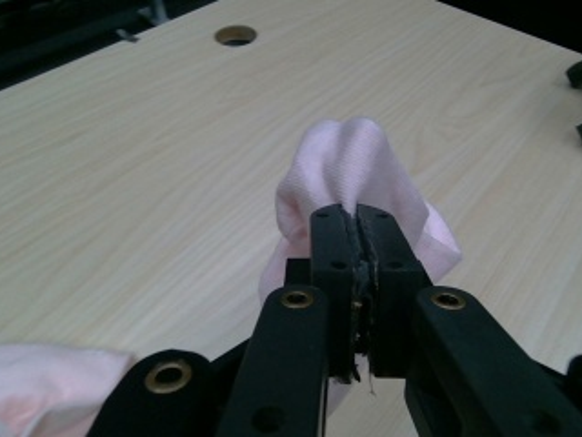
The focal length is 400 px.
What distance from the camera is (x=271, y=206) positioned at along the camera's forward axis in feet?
1.003

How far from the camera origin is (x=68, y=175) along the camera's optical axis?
330 mm

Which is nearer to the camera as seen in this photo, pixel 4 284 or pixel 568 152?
pixel 4 284

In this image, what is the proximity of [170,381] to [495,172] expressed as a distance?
1.090 ft

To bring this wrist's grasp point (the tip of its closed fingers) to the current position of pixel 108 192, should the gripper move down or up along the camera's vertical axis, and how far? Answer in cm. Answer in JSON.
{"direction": "up", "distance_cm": 2.8}

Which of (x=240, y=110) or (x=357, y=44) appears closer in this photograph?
(x=240, y=110)

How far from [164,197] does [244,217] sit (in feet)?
0.220

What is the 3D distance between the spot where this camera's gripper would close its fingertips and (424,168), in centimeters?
24.2

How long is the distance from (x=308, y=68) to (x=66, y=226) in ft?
0.916

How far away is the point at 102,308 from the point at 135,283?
0.024 metres

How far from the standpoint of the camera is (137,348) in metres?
0.240

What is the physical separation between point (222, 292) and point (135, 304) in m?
0.055

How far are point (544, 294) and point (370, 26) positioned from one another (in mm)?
377

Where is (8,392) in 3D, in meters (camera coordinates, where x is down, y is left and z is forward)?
(0.095, 0.154, 0.224)

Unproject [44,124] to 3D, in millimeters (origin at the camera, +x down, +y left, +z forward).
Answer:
(-85, 223, 371)

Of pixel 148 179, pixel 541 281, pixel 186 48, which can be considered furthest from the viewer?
pixel 186 48

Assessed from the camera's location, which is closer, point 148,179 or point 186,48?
point 148,179

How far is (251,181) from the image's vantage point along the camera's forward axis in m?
0.323

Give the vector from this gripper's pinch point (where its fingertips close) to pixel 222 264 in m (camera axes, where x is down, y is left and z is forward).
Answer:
(0.024, 0.063, 0.162)

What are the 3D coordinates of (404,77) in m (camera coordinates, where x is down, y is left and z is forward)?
(-0.151, -0.122, 0.415)

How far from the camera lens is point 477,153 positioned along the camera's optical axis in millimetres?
340

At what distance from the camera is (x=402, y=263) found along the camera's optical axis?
0.262ft

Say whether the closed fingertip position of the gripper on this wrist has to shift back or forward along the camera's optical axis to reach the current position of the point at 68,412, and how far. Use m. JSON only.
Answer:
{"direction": "forward", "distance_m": 0.102}

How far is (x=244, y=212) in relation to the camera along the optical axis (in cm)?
30.3

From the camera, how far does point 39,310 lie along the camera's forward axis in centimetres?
25.7

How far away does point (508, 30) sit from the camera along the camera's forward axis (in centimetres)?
48.2

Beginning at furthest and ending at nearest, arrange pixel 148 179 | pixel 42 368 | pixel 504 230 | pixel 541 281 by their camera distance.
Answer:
pixel 148 179, pixel 504 230, pixel 541 281, pixel 42 368
